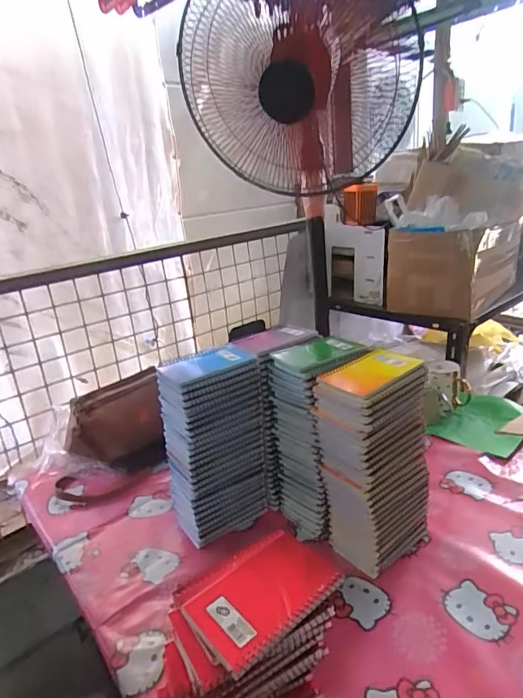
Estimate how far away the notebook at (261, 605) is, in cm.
44.5
